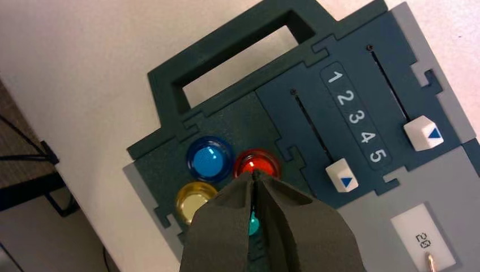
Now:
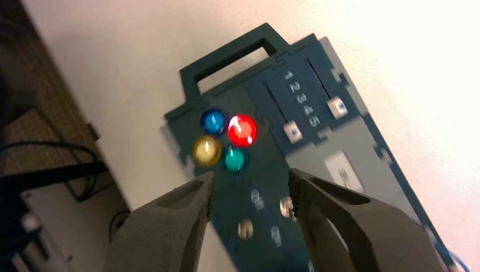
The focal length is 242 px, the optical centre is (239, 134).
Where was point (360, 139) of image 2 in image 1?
[456, 184]
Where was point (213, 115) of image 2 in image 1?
[206, 149]
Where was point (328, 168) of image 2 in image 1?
[397, 231]
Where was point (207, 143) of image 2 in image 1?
[198, 194]
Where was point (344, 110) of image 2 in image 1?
[437, 140]
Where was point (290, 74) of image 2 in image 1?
[337, 74]
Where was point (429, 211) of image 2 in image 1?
out of view
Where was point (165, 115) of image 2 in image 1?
[128, 149]
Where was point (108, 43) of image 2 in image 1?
[56, 27]
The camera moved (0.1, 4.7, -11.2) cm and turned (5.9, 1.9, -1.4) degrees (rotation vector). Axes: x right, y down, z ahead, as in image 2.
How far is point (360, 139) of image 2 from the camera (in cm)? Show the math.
In image 1: (456, 184)
Lens distortion: small
Without the rotation = (456, 184) rotated by (-5.9, -1.9, 1.4) degrees = (446, 214)
Shift in x = 446 - 360 = 86 px
Pixels from centre = 446 - 239 = 207 px
Depth = (focal length * move right - pixels from centre * move ahead) / shift = (242 * 0.1 - 207 * (-11.2)) / 86 = (24.2 - (-2318.4)) / 86 = 2342.6 / 86 = 27.2 cm
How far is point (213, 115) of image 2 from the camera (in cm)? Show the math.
In image 1: (206, 149)
Lens distortion: small
Without the rotation = (206, 149) rotated by (-5.9, -1.9, 1.4) degrees = (197, 173)
Shift in y = 173 - 115 = 58 px
Pixels from centre = 173 - 134 = 39 px
Depth = (focal length * move down - pixels from centre * move ahead) / shift = (242 * 4.7 - 39 * (-11.2)) / 58 = (1137.4 - (-436.8)) / 58 = 1574.2 / 58 = 27.1 cm
